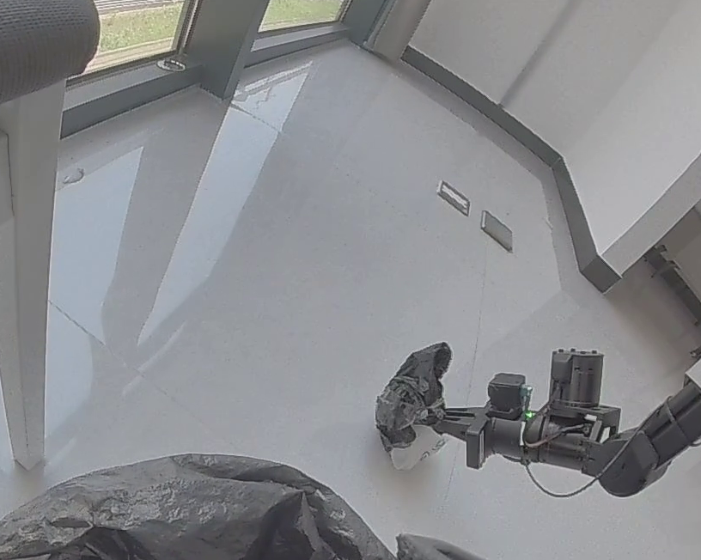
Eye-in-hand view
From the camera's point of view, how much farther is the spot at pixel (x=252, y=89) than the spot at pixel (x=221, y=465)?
101.4 cm.
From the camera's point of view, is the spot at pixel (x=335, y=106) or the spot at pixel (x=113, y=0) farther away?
The spot at pixel (x=335, y=106).
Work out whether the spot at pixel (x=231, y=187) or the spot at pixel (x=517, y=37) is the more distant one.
The spot at pixel (x=517, y=37).
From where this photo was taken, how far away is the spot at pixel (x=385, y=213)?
112.7 cm.
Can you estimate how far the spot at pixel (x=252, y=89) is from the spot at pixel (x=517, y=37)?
189.8 cm.
